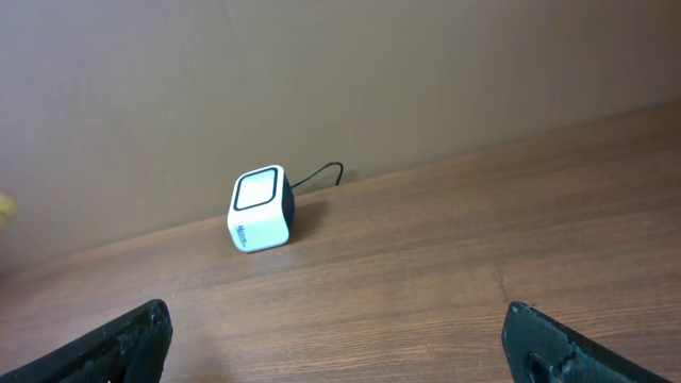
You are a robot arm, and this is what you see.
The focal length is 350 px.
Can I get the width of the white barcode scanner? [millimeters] 105 mm
